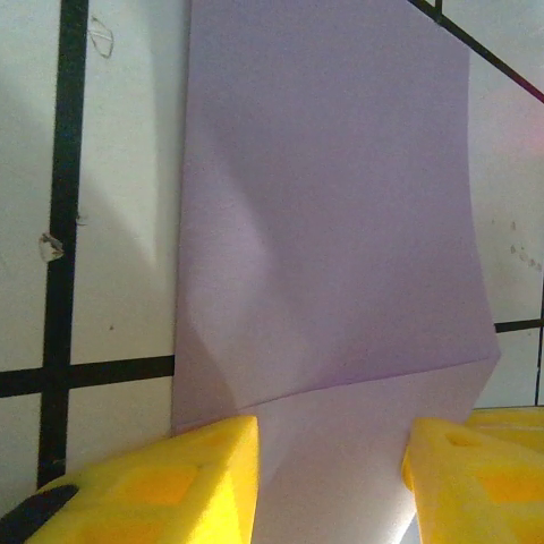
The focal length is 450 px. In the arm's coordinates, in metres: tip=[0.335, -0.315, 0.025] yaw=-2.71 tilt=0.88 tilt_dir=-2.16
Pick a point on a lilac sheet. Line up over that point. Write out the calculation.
Lilac sheet: at (332, 305)
Where the gripper would land: (283, 418)
Error right in the picture ≈ 0.015 m
Error up in the picture ≈ 0.026 m
Picture right, in the arm's axes = (cos(yaw), sin(yaw)) = (cos(-2.71), sin(-2.71)) = (-0.908, -0.418)
Picture up, in the arm's axes = (-sin(yaw), cos(yaw)) = (0.418, -0.908)
Move = error right · picture right + error up · picture up = 0.015 · (-0.908, -0.418) + 0.026 · (0.418, -0.908) = (-0.003, -0.030) m
Goal = tip + move = (0.335, -0.315) + (-0.003, -0.030) = (0.332, -0.345) m
Distance to move = √((-0.003)² + (-0.030)²) = 0.030 m
Lined up already (within 0.02 m)? 0.030 ≥ 0.02, so no
